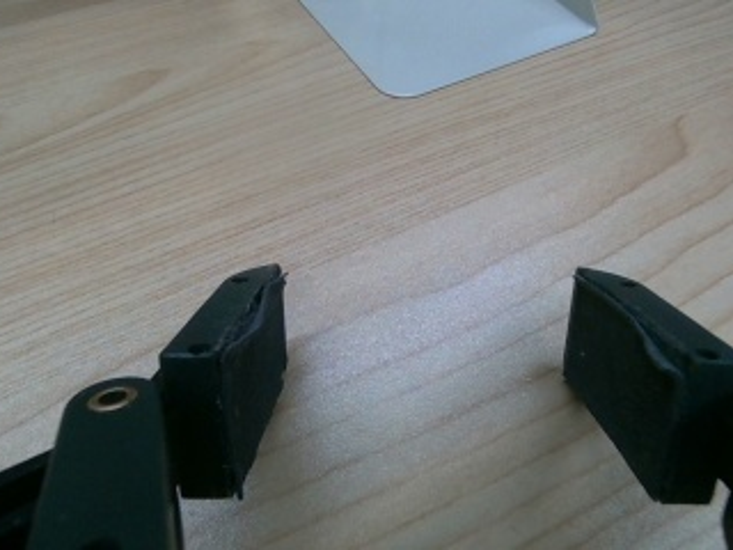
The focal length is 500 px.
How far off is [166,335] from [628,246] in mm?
113

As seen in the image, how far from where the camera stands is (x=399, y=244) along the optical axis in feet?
0.408

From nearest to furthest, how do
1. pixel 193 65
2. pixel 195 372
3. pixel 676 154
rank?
pixel 195 372, pixel 676 154, pixel 193 65

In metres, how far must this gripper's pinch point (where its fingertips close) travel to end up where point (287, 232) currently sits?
0.039

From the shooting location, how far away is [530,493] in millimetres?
92

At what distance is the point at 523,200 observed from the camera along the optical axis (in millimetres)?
132

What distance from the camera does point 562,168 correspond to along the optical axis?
0.456 feet

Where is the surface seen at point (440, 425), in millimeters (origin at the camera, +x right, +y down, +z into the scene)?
(15, 30, 99)

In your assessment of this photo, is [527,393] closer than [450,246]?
Yes

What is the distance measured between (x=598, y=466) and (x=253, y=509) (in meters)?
0.066

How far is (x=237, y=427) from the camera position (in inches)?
2.73

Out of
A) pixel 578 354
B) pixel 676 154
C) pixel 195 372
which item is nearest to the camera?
pixel 195 372

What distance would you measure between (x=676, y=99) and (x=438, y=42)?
80 millimetres

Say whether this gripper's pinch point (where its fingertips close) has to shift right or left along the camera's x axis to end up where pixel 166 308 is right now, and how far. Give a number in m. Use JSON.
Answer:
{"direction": "left", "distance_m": 0.058}

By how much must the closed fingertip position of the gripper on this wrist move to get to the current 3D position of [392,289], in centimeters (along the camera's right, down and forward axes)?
(-0.6, -0.4, 0.3)

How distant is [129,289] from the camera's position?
116mm

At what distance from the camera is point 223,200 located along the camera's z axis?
131mm

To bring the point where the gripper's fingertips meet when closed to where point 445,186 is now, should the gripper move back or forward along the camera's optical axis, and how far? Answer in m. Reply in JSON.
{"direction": "forward", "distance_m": 0.022}

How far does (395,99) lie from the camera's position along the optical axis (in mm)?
155

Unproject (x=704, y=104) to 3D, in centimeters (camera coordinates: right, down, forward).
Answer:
(10.8, -5.5, 15.5)

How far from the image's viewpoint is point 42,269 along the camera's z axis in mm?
119

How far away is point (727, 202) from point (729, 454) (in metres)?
0.096

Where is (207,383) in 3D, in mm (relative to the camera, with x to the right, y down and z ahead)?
(-21, 14, 65)

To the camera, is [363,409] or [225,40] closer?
[363,409]

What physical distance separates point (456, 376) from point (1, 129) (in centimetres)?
14.6

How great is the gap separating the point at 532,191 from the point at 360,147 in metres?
0.050
